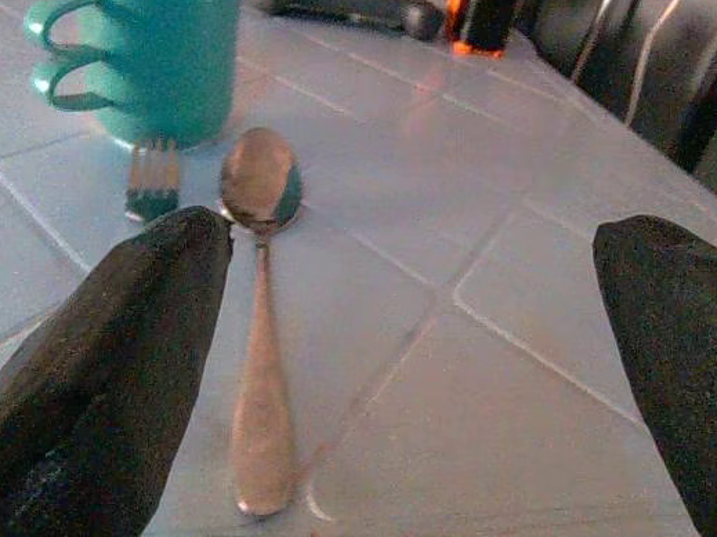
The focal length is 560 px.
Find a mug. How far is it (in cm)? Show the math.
Position in the image: (156, 11)
Opposite edges: (31, 37), (233, 52)
Size in the image = sqrt((233 - 31)**2 + (52 - 37)**2) = 203 px
Physical size ~ 9.2 cm
Depth = focal length * physical size / size in the image = 560 * 9.2 / 203 = 25.4 cm
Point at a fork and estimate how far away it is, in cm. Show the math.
Position in the image: (154, 181)
Opposite edges: (129, 180), (178, 180)
Size in the image = 178 - 129 = 49 px
Physical size ~ 2.3 cm
Depth = focal length * physical size / size in the image = 560 * 2.3 / 49 = 26.3 cm
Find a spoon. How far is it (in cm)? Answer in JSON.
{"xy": [261, 185], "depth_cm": 26.2}
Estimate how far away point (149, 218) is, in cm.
25.0
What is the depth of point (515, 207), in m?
0.319
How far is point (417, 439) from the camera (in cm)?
17.8
